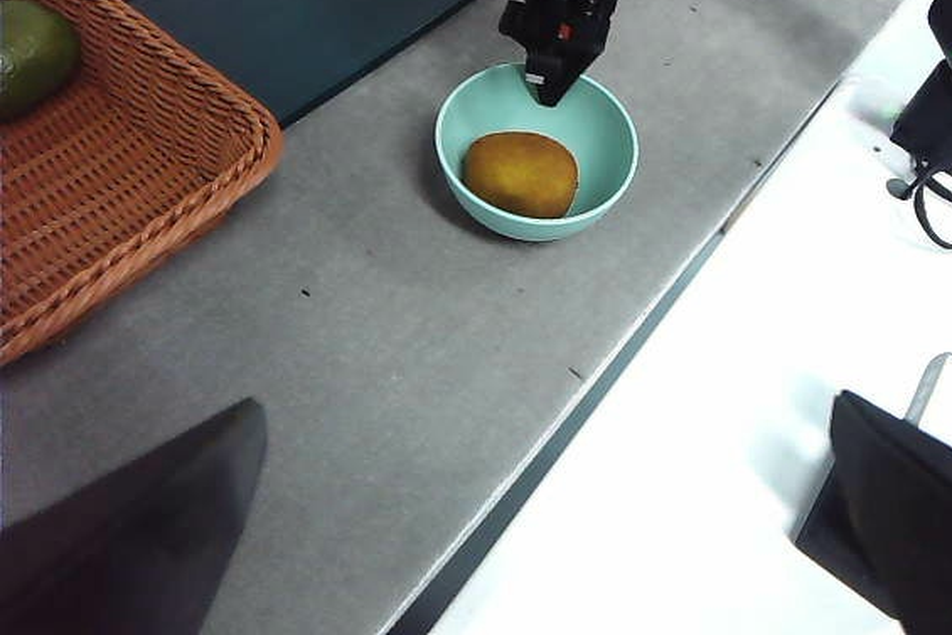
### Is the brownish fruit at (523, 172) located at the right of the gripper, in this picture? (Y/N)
N

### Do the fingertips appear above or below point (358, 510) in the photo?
The fingertips appear above point (358, 510) in the photo.

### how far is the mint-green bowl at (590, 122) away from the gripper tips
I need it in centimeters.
Something like 39.4 centimeters.

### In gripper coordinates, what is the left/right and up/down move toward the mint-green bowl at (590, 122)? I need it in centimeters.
Shift 2.4 centimeters right and 3.7 centimeters down.

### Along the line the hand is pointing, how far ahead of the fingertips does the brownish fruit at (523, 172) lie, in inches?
The brownish fruit at (523, 172) is 13.2 inches ahead.

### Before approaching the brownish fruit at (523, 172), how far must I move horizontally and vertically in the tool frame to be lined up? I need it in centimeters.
Go 1.8 centimeters left and 5.6 centimeters down.

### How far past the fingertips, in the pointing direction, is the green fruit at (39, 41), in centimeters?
Still 33.0 centimeters.

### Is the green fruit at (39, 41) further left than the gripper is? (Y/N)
Y

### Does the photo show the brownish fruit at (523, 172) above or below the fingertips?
The brownish fruit at (523, 172) appears above the fingertips in the photo.

